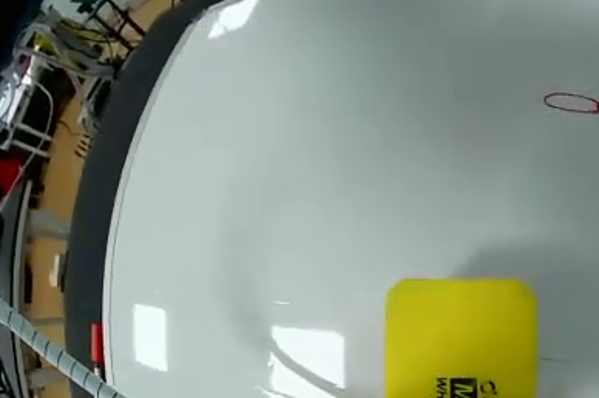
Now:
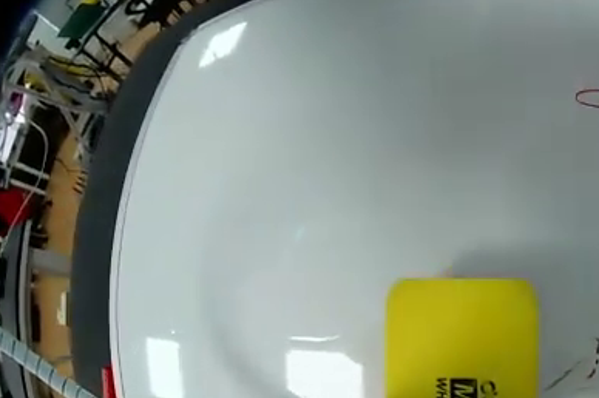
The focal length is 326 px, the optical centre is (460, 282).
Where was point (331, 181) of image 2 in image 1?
[329, 169]
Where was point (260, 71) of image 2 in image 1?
[270, 57]
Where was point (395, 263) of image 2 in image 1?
[384, 250]
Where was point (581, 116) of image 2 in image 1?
[574, 122]
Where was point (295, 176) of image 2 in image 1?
[296, 162]
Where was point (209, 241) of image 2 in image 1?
[211, 218]
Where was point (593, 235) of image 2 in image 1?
[574, 238]
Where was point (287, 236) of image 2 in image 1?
[285, 219]
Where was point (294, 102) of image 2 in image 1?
[300, 90]
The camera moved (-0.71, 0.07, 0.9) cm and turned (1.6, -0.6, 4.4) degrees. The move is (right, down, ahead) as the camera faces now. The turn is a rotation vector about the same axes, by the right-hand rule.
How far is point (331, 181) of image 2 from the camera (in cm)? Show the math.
In image 1: (329, 169)
Lens distortion: too large to triangulate
Depth by eye: about 15.6 cm
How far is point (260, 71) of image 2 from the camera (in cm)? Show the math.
In image 1: (270, 57)
Lens distortion: too large to triangulate
Depth by eye: about 16.5 cm
